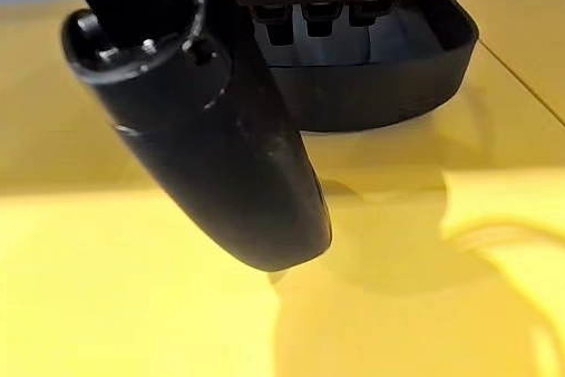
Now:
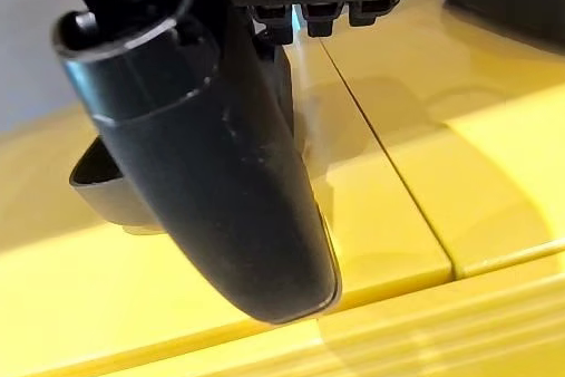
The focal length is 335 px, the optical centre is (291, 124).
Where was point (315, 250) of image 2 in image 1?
on the gripper
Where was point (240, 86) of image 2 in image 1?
on the gripper
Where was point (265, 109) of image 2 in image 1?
on the gripper
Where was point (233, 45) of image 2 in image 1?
on the gripper
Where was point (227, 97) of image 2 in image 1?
on the gripper
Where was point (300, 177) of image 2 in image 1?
on the gripper
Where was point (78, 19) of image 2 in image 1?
on the gripper
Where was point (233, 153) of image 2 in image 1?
on the gripper
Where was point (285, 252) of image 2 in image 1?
on the gripper
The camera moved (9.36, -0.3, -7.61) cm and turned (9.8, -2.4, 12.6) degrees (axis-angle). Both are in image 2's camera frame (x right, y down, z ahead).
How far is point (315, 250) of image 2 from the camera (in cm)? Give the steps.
Match in image 1: it moves with the camera, so can't triangulate
Depth ≈ 8.0 cm
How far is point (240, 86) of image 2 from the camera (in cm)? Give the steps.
Match in image 1: it moves with the camera, so can't triangulate
Depth ≈ 6.3 cm
